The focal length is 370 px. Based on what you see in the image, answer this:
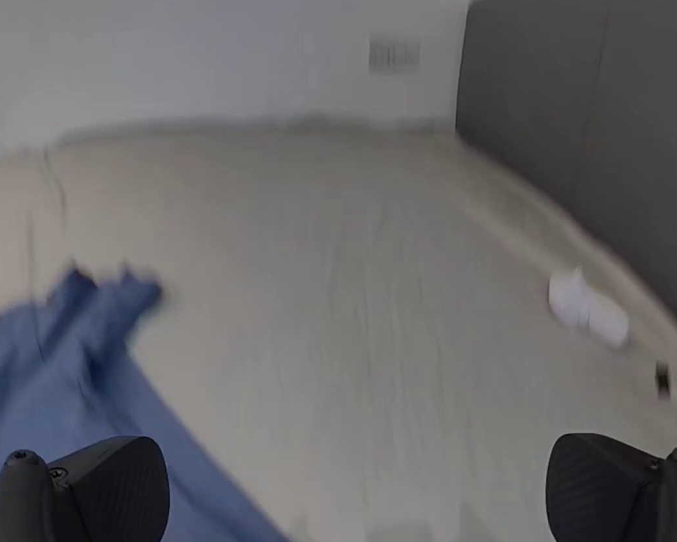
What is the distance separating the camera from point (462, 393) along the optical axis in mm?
365

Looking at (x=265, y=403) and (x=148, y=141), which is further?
(x=148, y=141)

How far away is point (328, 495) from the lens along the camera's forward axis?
0.915ft

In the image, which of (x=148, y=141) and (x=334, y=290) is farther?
(x=148, y=141)

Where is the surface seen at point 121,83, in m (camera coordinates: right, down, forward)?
(-0.814, -0.681, 1.106)

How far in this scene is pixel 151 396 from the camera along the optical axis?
0.349 m

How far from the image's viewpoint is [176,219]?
0.657m

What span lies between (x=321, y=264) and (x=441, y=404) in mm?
280

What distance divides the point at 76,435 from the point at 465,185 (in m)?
0.872

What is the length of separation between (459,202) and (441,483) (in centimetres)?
59.6

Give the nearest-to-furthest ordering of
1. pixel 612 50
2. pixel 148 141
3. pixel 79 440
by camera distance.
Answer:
1. pixel 79 440
2. pixel 612 50
3. pixel 148 141

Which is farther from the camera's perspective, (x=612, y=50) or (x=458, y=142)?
(x=458, y=142)

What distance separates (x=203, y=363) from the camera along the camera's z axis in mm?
392

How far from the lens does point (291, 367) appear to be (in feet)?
1.298

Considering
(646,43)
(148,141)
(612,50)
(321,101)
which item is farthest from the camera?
(321,101)

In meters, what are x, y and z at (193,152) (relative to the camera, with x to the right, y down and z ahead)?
(-0.421, -0.337, 0.983)

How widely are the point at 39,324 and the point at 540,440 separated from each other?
631 mm

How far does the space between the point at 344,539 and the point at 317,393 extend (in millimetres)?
152

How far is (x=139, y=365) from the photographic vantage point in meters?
0.380

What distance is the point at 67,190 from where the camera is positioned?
0.781 meters

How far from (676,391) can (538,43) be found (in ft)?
2.527

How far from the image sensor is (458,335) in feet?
1.431

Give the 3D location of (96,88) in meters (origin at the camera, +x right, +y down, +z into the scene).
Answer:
(-0.927, -0.675, 1.098)
